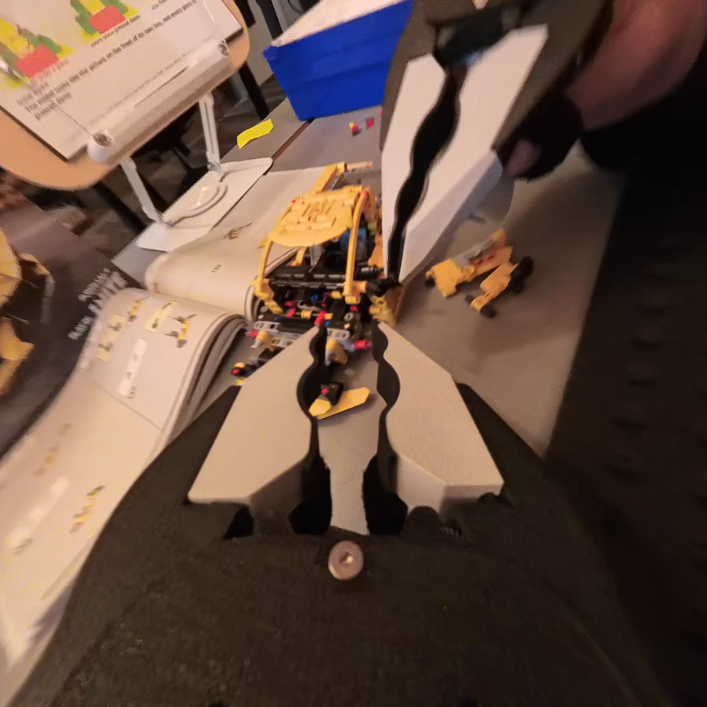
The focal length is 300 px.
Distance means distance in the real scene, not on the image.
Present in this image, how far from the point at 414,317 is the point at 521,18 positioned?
0.15 m

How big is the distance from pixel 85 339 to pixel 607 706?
471 mm

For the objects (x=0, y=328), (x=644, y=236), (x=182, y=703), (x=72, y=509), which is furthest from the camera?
(x=0, y=328)

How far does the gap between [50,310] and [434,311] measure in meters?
0.40

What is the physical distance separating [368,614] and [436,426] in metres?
0.05

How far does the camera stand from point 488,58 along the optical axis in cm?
11.9

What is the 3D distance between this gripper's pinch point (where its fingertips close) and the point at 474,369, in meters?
0.09

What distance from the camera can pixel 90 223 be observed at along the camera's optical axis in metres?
2.93

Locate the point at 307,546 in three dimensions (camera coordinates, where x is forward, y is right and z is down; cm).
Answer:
(5.1, -0.8, 3.3)

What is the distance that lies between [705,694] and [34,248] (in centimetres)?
52.8

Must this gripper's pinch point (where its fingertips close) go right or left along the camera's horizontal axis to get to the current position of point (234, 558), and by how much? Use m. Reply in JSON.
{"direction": "left", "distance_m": 0.020}

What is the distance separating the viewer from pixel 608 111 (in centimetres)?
14.4

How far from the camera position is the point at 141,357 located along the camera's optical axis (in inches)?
10.70

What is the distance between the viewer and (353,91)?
460 millimetres

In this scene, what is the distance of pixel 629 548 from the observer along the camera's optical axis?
0.11 metres

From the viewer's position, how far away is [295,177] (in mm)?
421

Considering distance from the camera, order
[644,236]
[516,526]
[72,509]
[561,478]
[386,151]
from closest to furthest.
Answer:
[516,526] < [561,478] < [386,151] < [644,236] < [72,509]

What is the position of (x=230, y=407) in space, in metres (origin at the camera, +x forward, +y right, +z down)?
(0.085, -0.035, 0.016)

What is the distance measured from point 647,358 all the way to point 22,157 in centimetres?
50.2

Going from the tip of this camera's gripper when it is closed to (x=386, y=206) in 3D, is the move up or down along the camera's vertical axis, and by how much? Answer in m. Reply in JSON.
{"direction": "up", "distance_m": 0.059}

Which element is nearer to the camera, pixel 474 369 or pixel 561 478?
pixel 561 478

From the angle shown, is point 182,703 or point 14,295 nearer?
point 182,703

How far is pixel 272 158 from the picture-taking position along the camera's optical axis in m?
0.50

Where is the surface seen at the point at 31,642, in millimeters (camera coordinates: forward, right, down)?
(188, -204, 182)

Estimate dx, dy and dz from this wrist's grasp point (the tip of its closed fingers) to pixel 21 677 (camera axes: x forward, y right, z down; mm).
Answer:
(28, -202, 212)

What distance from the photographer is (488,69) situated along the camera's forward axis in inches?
4.67

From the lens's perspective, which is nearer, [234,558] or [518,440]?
[234,558]
